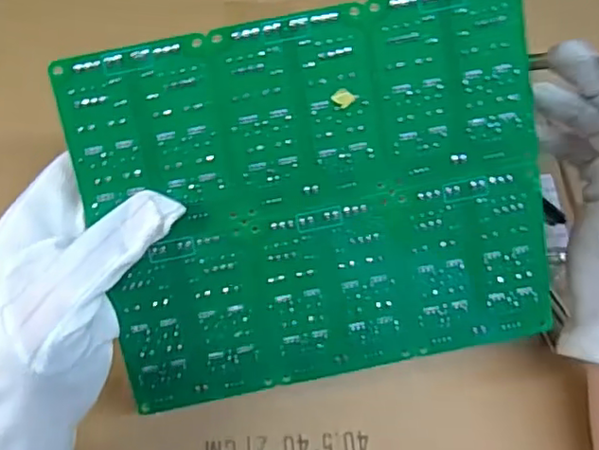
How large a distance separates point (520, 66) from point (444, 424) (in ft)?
0.66

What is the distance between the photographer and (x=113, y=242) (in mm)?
252

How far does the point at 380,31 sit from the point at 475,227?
0.10 metres

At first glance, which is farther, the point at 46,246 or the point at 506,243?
the point at 506,243

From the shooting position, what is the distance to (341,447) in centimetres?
35.2

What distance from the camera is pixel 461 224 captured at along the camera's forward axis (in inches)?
11.57

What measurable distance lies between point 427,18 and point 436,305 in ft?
0.46

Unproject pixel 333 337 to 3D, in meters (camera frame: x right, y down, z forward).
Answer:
(0.016, 0.054, 0.306)

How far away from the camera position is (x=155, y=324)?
0.29 metres

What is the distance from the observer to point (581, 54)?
0.30m

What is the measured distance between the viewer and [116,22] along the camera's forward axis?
0.43 meters

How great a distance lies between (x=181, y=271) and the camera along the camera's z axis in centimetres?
28.3

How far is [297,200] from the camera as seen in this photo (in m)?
0.28

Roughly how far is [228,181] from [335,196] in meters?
0.05

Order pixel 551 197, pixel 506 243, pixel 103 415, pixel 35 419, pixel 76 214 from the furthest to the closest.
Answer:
pixel 551 197
pixel 103 415
pixel 506 243
pixel 76 214
pixel 35 419

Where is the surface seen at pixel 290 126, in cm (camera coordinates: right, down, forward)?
(-0.4, -4.5, 26.6)

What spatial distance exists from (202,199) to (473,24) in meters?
0.14

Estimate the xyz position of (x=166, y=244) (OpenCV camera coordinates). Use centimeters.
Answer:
(-6.2, 0.9, 27.6)

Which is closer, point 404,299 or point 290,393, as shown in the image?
point 404,299

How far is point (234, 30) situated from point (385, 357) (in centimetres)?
17.8

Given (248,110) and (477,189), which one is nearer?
(248,110)

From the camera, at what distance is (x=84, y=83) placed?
0.25 m

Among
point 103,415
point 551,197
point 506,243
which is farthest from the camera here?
point 551,197
